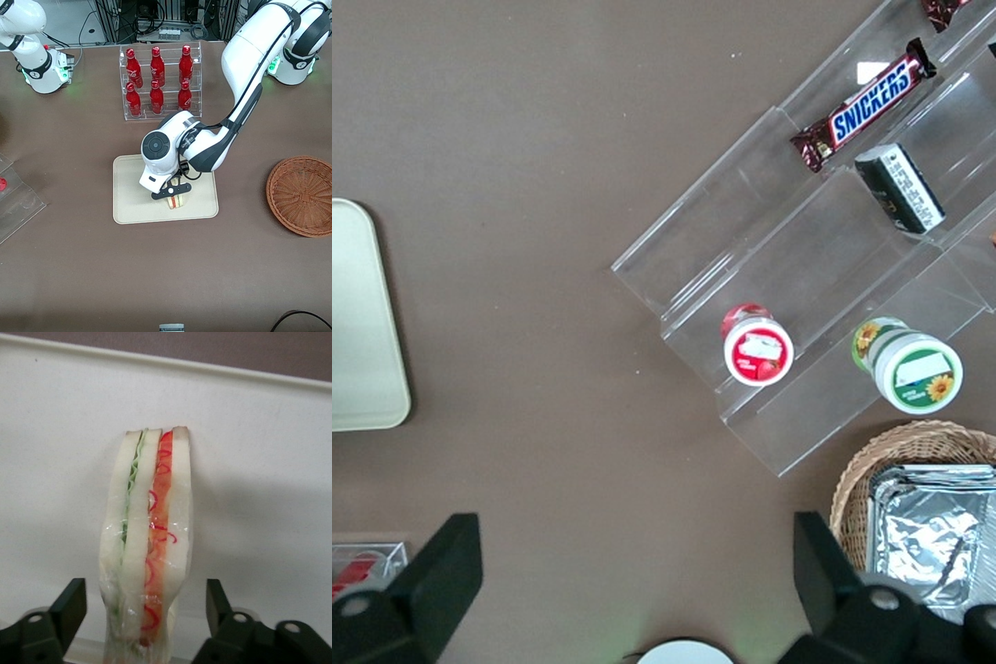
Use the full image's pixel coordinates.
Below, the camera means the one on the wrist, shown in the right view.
Question: i need the depth for point (774,313)
I need it in centimeters.
Answer: Approx. 58.0 cm

Question: Depth estimate for the brown bar located at (873,102), please. I need it in centimeters.
Answer: Approx. 46.3 cm

Question: Does point (735,433) sit beyond the 100 cm mark from the camera? (Y/N)
Answer: N

Question: Estimate the distance between the camera and point (763,496). I need it in centimeters.
Answer: Approx. 63.7 cm

Question: Work out how far point (674,214) is from the camera's viewpoint. I need it in centimeters.
Answer: Approx. 55.8 cm

Question: what is distance of point (533,252) to the camera
I need it in centimeters.
Answer: Approx. 58.1 cm

